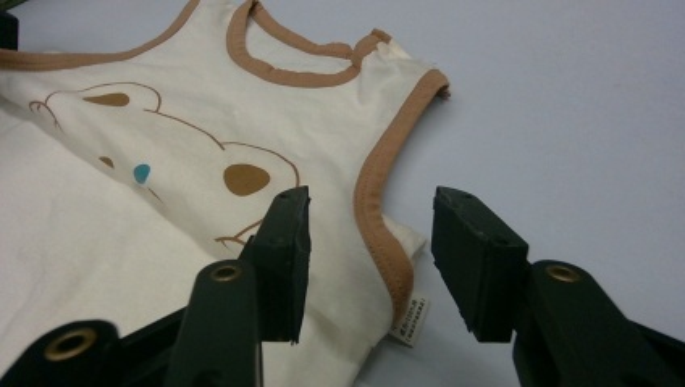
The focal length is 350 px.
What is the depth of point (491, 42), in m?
0.227
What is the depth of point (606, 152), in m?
0.171
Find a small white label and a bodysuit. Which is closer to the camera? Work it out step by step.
Small white label: at (406, 331), depth ≈ 13.0 cm
Bodysuit: at (226, 115), depth ≈ 20.5 cm
Comparison: 13.0 < 20.5
Closer: small white label
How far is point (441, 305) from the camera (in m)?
0.135
